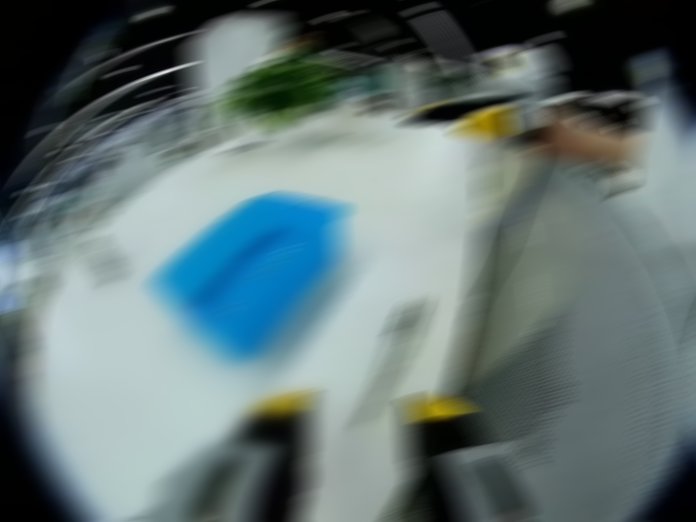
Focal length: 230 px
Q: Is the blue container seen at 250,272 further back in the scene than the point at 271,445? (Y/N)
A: Y
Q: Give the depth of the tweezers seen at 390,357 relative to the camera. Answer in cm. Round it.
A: about 17 centimetres
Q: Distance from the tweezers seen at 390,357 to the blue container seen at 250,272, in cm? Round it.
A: about 17 centimetres
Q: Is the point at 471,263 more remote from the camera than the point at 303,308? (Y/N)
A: Y
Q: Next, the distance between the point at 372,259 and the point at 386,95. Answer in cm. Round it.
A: about 186 centimetres
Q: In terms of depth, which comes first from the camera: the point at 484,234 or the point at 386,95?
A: the point at 484,234
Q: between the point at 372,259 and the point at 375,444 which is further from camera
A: the point at 372,259
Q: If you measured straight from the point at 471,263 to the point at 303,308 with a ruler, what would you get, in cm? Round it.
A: about 19 centimetres
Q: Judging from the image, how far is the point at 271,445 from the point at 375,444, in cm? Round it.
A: about 9 centimetres
